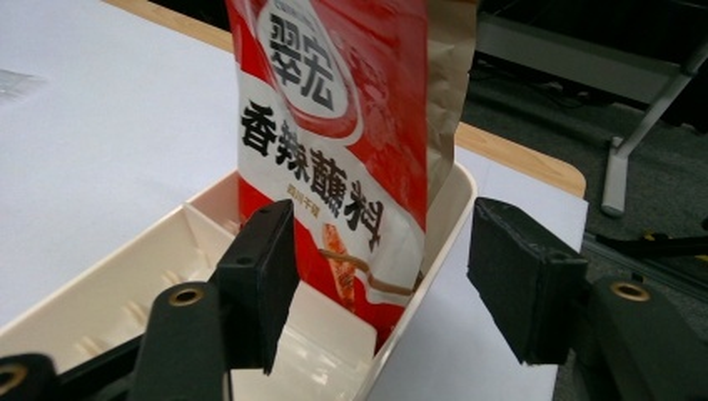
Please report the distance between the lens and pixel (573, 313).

Approx. 0.069 meters

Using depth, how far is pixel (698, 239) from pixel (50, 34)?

Approx. 1.513 meters

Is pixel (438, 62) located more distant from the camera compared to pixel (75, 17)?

No

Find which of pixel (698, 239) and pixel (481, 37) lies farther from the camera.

Pixel (481, 37)

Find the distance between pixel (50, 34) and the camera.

Approx. 0.436 meters

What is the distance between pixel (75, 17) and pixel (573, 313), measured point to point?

Approx. 0.630 meters

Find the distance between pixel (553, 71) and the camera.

Approx. 1.475 meters

